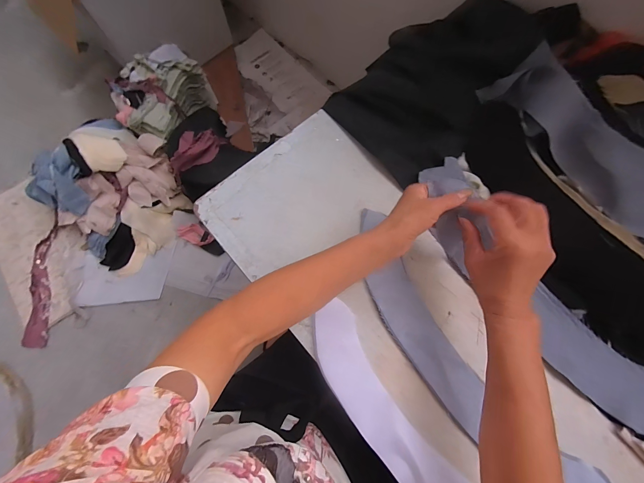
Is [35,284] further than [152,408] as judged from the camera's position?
Yes

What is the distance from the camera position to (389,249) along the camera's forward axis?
1.024ft

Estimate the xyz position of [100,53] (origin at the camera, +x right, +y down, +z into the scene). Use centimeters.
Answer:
(-87.9, -74.7, 112.3)

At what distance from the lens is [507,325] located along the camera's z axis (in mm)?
289

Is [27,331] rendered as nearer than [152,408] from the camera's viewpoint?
No

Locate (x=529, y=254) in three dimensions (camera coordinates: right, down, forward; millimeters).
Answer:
(195, 12, 266)

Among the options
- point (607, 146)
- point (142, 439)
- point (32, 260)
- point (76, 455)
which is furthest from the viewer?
point (32, 260)

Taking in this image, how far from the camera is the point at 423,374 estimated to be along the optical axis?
1.242ft

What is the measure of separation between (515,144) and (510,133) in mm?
18

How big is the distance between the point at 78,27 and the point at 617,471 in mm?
1847

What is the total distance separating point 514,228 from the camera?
0.27 meters

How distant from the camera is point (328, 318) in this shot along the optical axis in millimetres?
395

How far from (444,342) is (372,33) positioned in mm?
1097

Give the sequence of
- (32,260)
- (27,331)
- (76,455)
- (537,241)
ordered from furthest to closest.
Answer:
(32,260), (27,331), (537,241), (76,455)

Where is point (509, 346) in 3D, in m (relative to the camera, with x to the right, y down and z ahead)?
(0.188, 0.105, 0.283)

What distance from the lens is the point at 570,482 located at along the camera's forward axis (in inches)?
13.61

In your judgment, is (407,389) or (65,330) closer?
(407,389)

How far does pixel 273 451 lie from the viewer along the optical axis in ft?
0.90

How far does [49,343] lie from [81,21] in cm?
116.6

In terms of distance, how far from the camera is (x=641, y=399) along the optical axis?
1.191 feet

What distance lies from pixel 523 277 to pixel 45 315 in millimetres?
1145

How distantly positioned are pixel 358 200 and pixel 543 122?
0.946ft

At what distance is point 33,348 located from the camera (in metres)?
0.78
